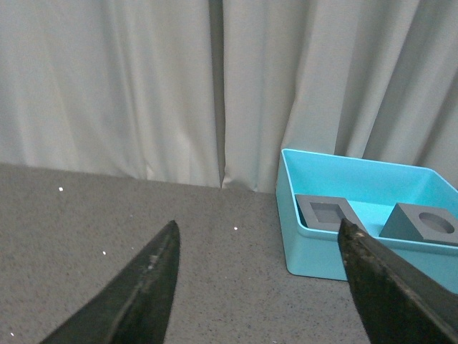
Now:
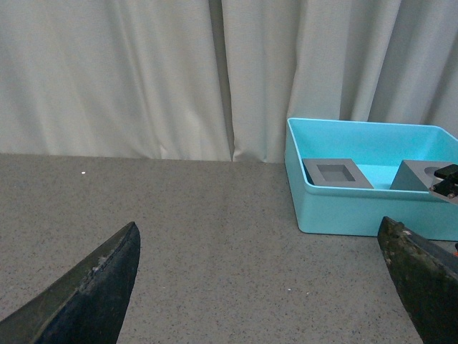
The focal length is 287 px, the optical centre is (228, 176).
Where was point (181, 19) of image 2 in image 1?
[180, 40]
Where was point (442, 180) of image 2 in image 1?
moved
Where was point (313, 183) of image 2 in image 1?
[306, 224]
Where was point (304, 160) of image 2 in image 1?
[297, 196]
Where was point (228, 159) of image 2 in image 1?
[217, 185]
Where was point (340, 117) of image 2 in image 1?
[335, 151]
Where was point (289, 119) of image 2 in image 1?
[283, 150]
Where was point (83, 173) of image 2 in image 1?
[60, 189]
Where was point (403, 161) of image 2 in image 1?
[397, 204]
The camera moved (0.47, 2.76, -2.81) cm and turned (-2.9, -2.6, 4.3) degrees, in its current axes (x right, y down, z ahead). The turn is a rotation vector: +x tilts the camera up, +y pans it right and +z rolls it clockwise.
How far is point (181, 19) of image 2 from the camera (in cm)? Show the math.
Same point in image 1: (180, 40)
Lens distortion: small
Without the rotation = (180, 40) rotated by (2.9, 2.6, -4.3) degrees = (181, 26)
Shift in y = 26 - 19 = 7 px, too small to triangulate
Depth by eye ~ 49.5 cm
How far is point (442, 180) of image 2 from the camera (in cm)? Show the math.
Same point in image 1: it moved, so can't triangulate
Depth by eye ~ 33.4 cm
